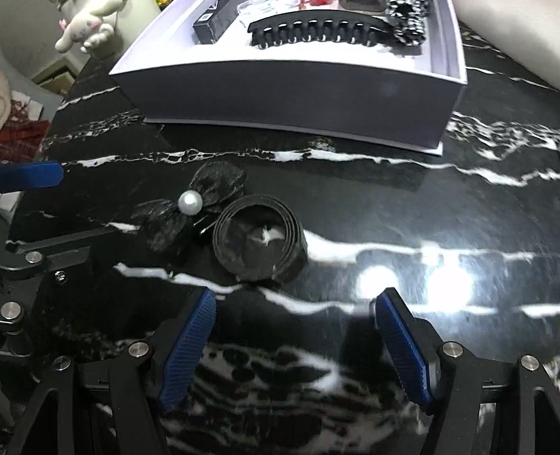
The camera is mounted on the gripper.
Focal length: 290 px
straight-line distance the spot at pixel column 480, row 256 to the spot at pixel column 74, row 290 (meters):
0.272
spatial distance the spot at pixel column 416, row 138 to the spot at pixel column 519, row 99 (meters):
0.115
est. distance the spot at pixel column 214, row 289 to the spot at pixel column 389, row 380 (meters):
0.104
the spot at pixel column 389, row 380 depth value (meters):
0.119
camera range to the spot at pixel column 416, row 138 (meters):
0.144
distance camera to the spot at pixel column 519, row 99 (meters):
0.146
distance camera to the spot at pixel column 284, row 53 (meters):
0.199
